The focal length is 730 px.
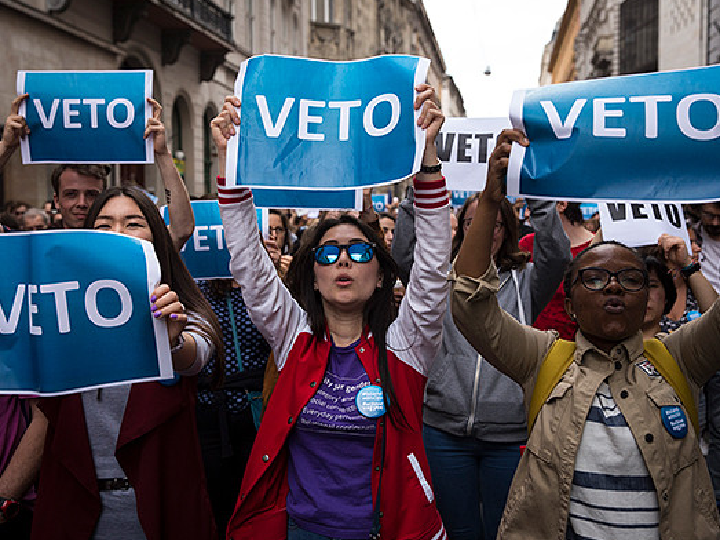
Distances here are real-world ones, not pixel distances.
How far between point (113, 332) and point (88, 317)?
0.30 feet

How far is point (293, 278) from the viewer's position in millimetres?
2853

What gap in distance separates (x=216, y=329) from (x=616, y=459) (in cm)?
142

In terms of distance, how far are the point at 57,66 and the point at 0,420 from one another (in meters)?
12.5

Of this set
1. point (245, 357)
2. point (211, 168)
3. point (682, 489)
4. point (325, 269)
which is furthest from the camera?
point (211, 168)

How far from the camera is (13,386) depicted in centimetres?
219

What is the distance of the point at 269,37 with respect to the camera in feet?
86.5

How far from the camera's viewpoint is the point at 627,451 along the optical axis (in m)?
2.20

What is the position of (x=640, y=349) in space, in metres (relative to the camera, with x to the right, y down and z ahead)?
(0.89, 0.25, 2.33)

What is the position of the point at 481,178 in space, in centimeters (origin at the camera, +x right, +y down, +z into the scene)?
(72, -54, 433)

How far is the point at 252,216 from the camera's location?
263cm

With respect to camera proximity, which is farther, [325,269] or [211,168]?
[211,168]

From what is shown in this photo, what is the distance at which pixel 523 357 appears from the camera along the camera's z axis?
2411mm

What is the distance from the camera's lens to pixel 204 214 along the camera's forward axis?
4331 mm

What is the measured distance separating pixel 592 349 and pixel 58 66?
13497 mm

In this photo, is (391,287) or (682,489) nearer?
(682,489)

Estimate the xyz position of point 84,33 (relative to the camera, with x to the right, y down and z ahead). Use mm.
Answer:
(-5453, -4676, 14340)

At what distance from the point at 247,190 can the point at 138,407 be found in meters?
0.84

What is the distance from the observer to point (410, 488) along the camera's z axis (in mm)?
2386

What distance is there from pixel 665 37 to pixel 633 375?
27655 mm

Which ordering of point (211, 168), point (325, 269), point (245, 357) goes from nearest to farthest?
point (325, 269) < point (245, 357) < point (211, 168)

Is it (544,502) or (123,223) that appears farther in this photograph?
(123,223)

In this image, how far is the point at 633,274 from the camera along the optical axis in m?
2.30
